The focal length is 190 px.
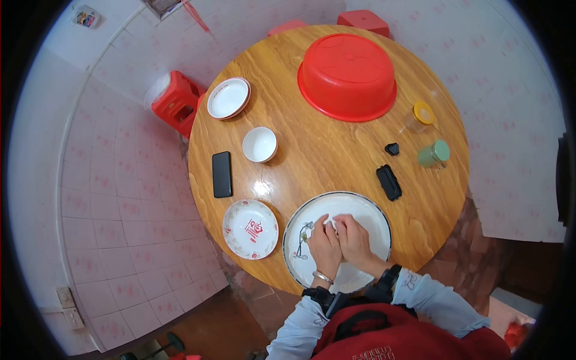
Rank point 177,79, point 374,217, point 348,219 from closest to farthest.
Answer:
point 348,219 → point 374,217 → point 177,79

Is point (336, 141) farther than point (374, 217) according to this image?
Yes

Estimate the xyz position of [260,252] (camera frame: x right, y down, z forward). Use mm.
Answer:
(-98, 240, 577)

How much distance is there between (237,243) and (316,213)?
294 mm

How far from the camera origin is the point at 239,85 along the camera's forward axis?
2.151 feet

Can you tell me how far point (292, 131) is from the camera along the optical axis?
2.057 ft

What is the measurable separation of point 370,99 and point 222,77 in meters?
0.68

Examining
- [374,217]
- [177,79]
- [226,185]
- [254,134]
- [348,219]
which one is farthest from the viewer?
[177,79]

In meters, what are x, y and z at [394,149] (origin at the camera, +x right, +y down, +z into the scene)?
(0.348, -0.103, 0.542)

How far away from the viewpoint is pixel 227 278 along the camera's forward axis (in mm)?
1372

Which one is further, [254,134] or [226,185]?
[226,185]

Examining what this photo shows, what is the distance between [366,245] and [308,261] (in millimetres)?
235

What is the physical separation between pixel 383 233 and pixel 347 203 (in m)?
0.15

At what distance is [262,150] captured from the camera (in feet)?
1.87

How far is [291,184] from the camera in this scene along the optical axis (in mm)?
605

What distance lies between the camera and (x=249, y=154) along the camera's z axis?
0.58 metres

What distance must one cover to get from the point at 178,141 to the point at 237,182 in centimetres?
150.3

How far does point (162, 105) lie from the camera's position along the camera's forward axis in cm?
110.4

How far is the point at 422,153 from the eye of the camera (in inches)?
21.26

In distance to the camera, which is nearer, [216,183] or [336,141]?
[336,141]

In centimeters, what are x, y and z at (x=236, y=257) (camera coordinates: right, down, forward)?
(-19.8, 28.3, 61.5)

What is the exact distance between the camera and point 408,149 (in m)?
0.55

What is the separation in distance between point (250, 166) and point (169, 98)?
1084 mm
